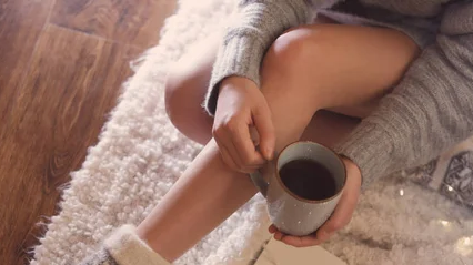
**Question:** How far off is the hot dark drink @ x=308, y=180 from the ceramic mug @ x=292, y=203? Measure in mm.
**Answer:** They're about 51 mm apart.

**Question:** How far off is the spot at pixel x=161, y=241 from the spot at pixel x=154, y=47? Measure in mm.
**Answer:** They're about 458 mm apart.

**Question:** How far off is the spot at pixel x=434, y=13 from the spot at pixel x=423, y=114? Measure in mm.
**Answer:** They're about 153 mm apart.

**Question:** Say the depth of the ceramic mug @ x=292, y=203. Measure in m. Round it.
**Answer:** It's 1.00 m away.

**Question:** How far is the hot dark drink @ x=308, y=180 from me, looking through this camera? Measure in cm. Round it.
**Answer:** That's 104 cm.

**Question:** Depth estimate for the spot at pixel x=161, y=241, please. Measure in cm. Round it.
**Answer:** Roughly 115 cm.

